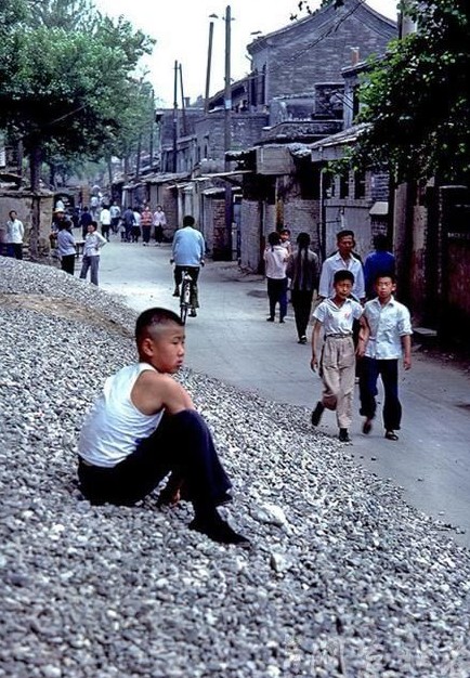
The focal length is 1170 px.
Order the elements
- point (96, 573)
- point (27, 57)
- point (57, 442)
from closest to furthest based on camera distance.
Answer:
point (96, 573) < point (57, 442) < point (27, 57)

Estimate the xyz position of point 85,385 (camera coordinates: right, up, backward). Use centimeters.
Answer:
(-130, -40, -1018)

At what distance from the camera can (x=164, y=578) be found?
5.23 m

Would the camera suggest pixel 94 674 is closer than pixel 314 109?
Yes

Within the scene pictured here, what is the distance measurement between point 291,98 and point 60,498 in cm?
4232

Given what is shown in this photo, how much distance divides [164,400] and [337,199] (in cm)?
2116

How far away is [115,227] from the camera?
208 ft

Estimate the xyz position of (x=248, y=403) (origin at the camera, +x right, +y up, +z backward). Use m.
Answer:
(0.14, -0.65, -11.83)

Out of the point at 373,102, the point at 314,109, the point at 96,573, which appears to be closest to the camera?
the point at 96,573

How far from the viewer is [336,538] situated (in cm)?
671

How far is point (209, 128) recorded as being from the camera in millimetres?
55281

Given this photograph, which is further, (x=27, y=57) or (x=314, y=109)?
(x=314, y=109)

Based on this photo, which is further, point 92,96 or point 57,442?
point 92,96

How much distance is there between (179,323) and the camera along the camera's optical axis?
615cm

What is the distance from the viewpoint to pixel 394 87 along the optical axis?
47.8ft

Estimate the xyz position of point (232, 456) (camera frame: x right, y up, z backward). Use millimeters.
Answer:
(-19, -834, -8336)

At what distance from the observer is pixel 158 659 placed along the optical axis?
4457 millimetres

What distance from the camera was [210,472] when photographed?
5.90 m

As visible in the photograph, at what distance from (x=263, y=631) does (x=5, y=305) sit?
12871mm

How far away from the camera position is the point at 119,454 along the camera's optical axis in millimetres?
6070

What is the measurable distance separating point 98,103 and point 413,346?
18.6 metres

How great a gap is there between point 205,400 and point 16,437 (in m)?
3.92

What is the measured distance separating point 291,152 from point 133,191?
167 feet
